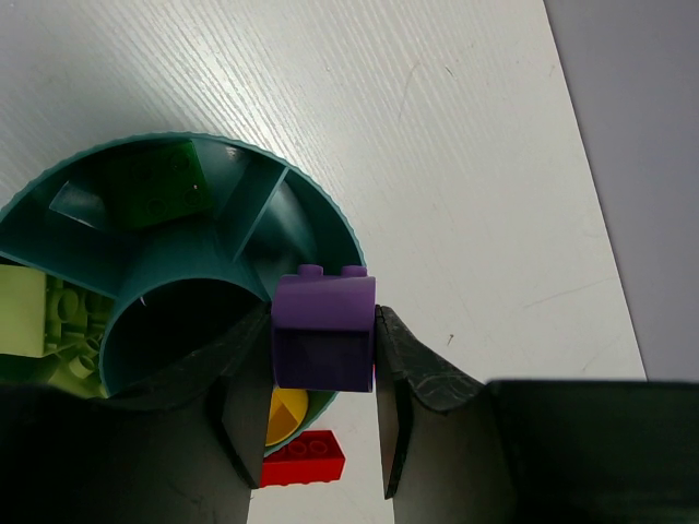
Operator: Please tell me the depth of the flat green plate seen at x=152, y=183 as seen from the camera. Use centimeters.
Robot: 18.8
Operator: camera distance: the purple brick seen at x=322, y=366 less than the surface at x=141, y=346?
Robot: yep
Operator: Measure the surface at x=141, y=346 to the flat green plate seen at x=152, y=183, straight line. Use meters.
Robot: 0.071
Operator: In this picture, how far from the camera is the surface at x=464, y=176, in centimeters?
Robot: 30.1
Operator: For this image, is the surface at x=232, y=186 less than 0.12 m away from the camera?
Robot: nope
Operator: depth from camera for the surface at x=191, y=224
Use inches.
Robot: 7.9
